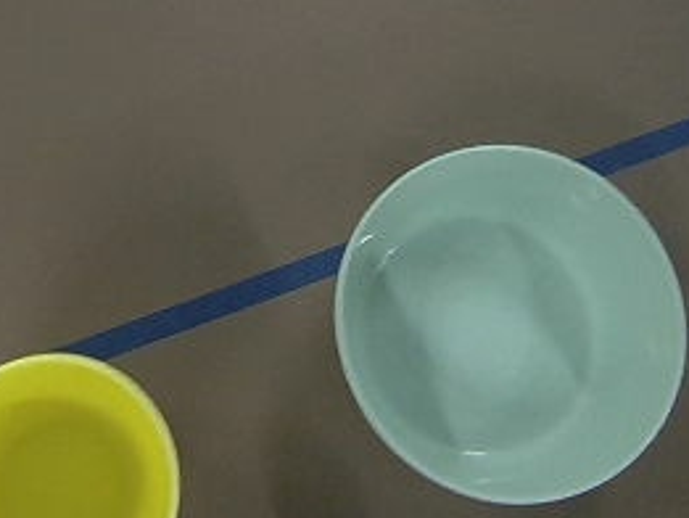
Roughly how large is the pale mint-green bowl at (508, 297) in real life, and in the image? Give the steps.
Actual size ≈ 12.2 cm
Edge pixels: (510, 146), (510, 503)
Size in the image = 503 − 146 = 357 px
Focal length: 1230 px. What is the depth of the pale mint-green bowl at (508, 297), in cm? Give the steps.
Distance from the camera = focal length × actual size ÷ size in the image = 1230 × 12.2 ÷ 357 = 42.0 cm
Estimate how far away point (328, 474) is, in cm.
43.7
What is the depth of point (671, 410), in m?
0.450
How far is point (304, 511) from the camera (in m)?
0.433
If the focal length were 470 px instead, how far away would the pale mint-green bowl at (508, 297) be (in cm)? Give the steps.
Distance from the camera = focal length × actual size ÷ size in the image = 470 × 12.2 ÷ 357 = 16.1 cm
